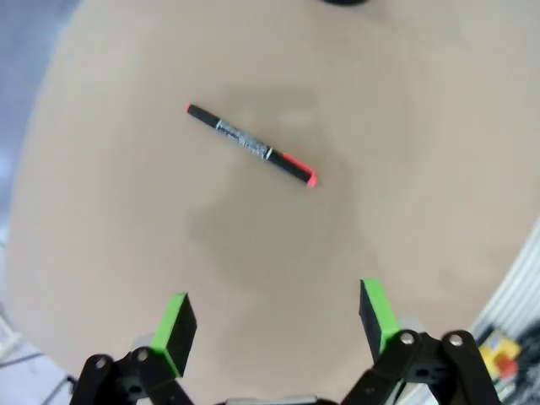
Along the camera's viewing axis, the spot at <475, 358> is 75 mm out.
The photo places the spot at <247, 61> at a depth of 259 mm.
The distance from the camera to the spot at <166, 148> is 282 mm.
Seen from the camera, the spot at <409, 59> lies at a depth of 248 mm.
